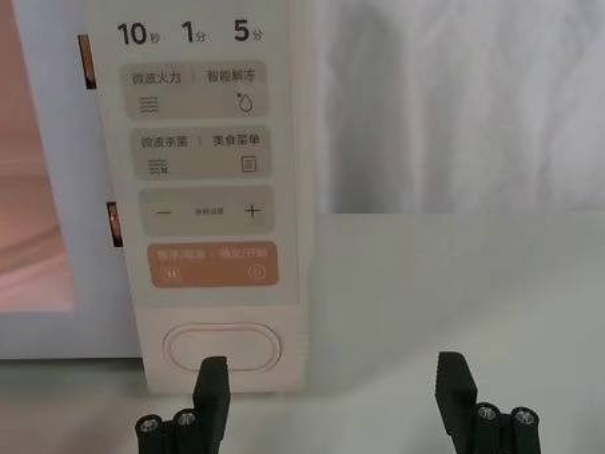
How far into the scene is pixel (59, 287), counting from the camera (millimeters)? 301mm
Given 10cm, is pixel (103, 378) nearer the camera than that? no
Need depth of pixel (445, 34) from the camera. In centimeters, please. 51.4cm
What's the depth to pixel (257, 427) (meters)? 0.271m
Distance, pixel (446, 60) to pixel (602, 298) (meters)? 0.277m
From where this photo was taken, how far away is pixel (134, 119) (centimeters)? 21.4cm
